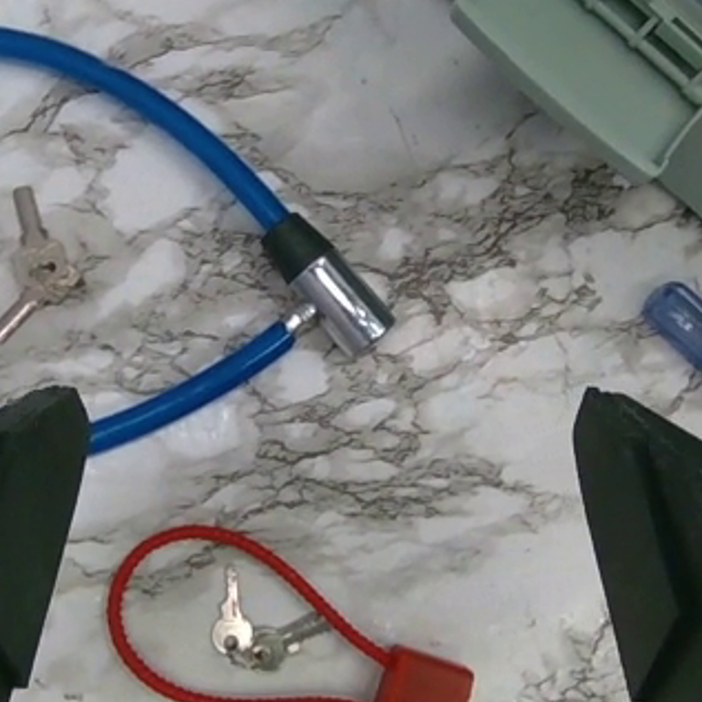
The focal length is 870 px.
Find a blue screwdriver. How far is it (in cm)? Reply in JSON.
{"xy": [698, 331], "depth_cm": 37.4}
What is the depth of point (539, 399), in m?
0.37
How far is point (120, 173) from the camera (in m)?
0.35
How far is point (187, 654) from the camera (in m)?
0.32
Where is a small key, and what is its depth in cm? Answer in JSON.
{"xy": [275, 645], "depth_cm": 33.0}
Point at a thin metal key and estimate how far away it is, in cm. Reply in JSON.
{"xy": [47, 280], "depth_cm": 33.8}
